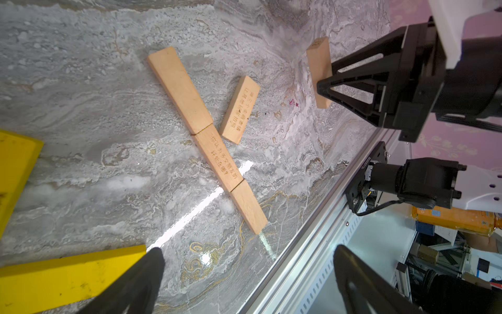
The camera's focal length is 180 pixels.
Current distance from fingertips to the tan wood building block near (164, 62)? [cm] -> roughly 16.1 cm
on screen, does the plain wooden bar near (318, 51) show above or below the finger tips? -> above
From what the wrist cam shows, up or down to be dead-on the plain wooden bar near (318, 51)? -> up
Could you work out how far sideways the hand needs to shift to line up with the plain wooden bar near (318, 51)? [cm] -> 7.5 cm right
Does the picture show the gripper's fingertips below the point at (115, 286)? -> no
